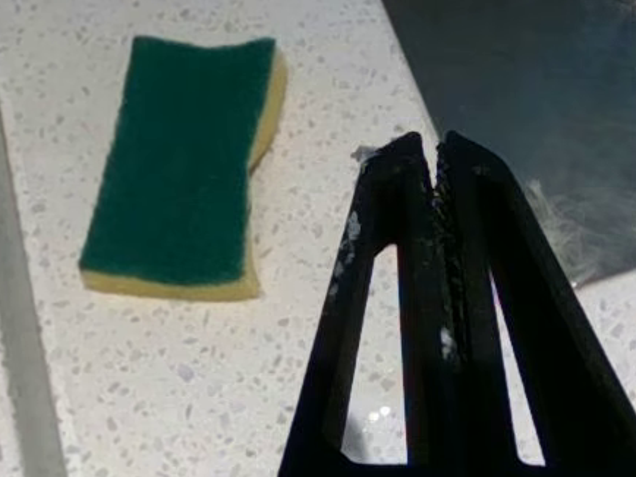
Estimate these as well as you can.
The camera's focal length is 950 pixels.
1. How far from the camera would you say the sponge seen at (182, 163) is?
Approximately 368 millimetres.
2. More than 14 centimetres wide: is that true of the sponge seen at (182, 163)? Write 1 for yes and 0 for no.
0
